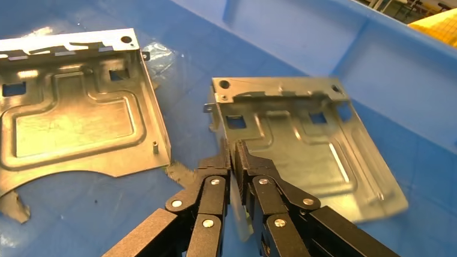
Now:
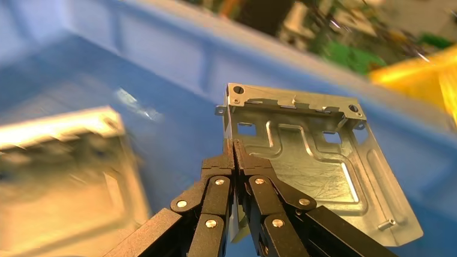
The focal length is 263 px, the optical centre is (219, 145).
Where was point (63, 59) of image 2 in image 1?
out of view
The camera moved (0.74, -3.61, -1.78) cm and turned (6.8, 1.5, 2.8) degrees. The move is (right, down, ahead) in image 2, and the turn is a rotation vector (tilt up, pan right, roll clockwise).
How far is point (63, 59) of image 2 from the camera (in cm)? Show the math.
Same point in image 1: out of view, so can't triangulate
Estimated depth ~ 31.4 cm
